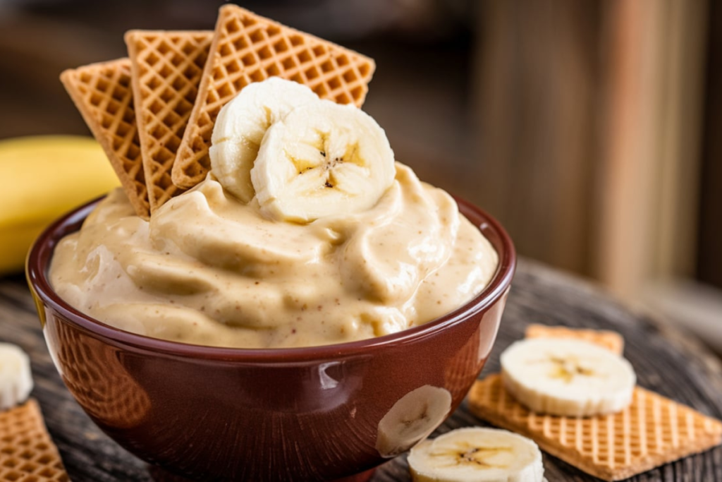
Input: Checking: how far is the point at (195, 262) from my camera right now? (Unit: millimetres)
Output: 296 millimetres.
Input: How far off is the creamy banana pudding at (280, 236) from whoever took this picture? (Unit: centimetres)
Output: 30.0 centimetres.
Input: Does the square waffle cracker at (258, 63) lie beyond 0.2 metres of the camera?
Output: Yes.
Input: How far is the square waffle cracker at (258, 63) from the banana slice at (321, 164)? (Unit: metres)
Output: 0.038 metres.
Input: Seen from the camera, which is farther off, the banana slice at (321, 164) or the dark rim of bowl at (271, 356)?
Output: The banana slice.
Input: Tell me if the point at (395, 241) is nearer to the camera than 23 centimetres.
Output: No.
